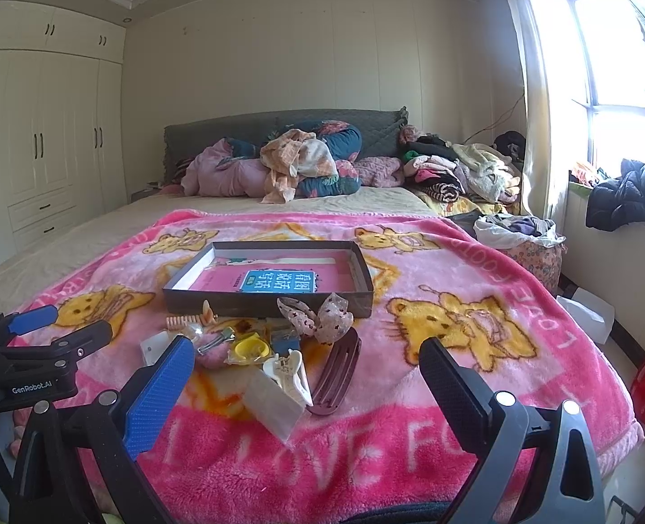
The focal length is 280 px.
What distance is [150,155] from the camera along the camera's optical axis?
7.689ft

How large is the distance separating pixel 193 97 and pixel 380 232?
2490 mm

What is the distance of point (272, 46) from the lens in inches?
76.95

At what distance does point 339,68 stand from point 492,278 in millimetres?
2368

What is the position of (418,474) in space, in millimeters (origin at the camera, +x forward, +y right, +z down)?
(158, 77, 164)

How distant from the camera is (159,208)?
1320mm

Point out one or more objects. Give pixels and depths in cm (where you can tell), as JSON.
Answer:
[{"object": "shallow brown box", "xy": [362, 262], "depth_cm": 47.4}, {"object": "dark hair comb", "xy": [337, 381], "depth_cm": 26.3}, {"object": "orange spiral hair tie", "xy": [180, 320]}, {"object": "pink fuzzy clip", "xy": [215, 349], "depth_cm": 26.8}, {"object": "pink blanket", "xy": [512, 327], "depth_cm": 32.2}, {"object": "spotted bow", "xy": [334, 322], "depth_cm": 28.9}]

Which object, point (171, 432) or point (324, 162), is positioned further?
point (324, 162)

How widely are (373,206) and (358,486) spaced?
1.101 m

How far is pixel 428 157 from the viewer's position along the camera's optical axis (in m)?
1.646

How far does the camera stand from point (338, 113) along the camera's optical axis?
2.090 meters

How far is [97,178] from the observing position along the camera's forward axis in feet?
6.590

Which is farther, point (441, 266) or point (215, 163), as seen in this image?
point (215, 163)

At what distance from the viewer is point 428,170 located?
162.6cm

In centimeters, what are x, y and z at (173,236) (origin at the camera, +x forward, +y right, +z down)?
(72.9, -43.7, -7.6)

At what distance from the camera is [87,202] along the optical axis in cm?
191.7

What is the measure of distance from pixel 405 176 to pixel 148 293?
1808mm

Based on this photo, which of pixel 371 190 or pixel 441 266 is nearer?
pixel 441 266
